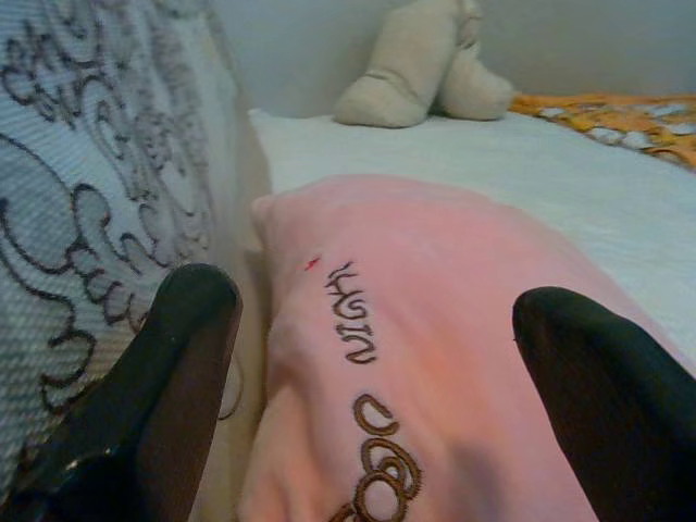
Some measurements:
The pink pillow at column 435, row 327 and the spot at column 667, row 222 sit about 646 millimeters from each other.
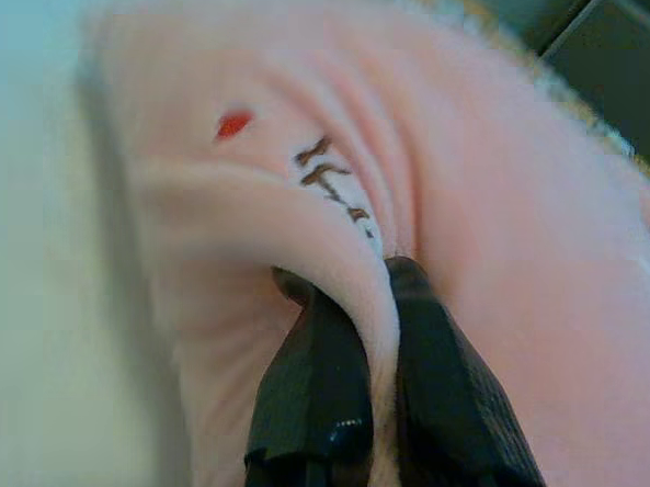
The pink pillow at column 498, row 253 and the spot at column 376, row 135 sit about 43 millimeters from each other.
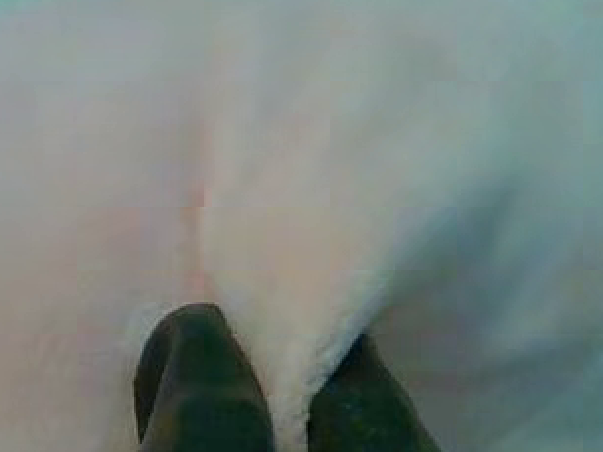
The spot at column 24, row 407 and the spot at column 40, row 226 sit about 31 millimeters from each other.
